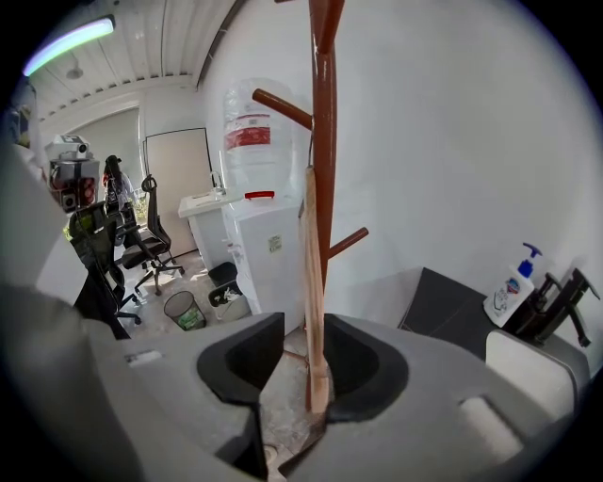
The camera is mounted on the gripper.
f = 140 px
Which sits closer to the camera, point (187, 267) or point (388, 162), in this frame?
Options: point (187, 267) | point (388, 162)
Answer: point (388, 162)
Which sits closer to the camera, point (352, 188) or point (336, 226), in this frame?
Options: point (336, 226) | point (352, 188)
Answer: point (352, 188)
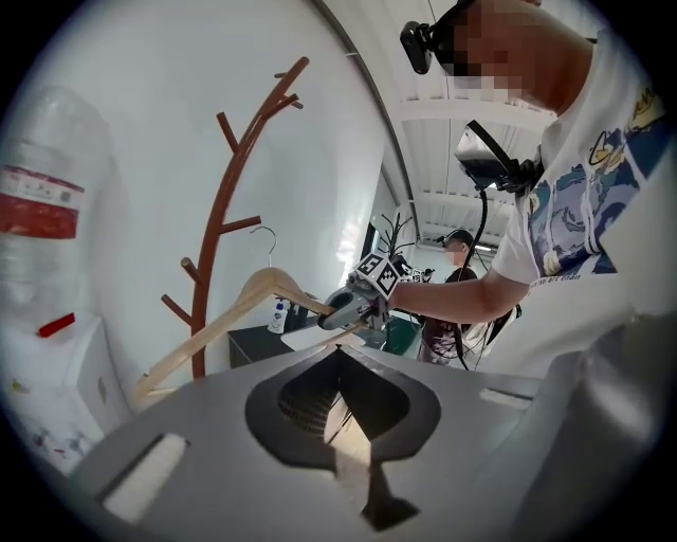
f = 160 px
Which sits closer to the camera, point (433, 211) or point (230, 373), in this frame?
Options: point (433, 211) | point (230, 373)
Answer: point (230, 373)
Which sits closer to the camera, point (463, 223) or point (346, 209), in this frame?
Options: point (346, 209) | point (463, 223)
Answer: point (346, 209)
